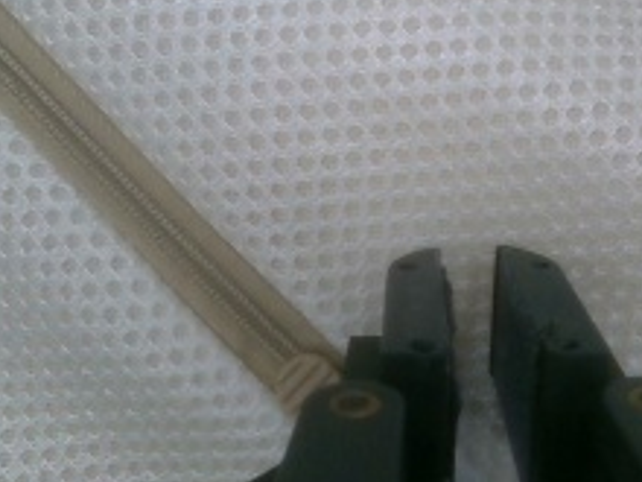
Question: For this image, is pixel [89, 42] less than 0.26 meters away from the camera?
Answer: Yes

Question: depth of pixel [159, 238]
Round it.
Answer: 12 centimeters

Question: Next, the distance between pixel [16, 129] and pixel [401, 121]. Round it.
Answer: 8 centimeters

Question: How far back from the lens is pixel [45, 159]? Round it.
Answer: 13 centimeters

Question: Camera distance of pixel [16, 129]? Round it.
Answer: 14 centimeters

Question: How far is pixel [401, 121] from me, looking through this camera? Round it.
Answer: 11 centimeters

